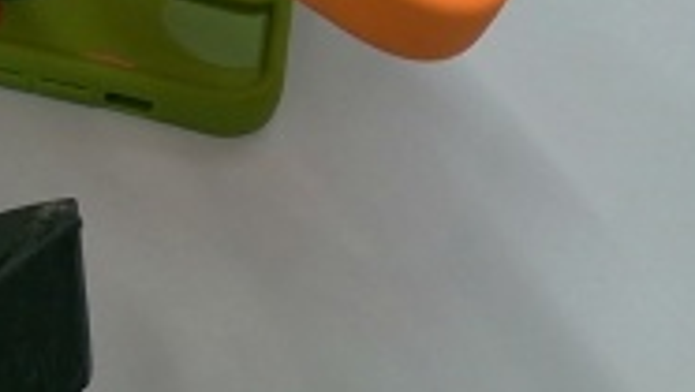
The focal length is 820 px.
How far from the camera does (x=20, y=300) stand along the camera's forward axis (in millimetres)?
76

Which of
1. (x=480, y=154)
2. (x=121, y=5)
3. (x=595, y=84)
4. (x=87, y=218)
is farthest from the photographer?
(x=595, y=84)

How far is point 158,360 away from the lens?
0.541 feet

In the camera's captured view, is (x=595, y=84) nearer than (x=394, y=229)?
No

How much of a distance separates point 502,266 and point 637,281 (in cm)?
4.1

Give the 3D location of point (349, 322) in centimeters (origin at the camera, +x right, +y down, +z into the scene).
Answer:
(0.1, 2.8, 18.2)

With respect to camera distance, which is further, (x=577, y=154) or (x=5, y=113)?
(x=577, y=154)

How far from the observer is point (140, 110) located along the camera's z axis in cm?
19.2

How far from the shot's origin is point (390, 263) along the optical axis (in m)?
0.195

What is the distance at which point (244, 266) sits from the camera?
0.599 ft

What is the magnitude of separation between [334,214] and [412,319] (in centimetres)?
3.1

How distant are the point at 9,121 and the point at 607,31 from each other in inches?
7.62

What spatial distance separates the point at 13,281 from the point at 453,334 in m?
0.129

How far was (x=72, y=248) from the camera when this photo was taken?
0.085m

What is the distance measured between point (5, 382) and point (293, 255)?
0.115 m

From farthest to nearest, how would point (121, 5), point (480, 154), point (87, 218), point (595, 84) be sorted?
point (595, 84), point (480, 154), point (121, 5), point (87, 218)

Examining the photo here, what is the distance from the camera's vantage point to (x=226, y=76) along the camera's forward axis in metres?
0.196

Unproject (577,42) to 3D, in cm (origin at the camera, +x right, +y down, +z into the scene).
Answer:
(7.7, -5.1, 26.7)

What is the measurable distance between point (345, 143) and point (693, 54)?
5.96 inches

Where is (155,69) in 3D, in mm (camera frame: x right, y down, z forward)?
(-44, -30, 190)

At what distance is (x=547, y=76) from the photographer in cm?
25.3

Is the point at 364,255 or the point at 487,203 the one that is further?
the point at 487,203

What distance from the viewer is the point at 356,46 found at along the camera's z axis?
0.233 m
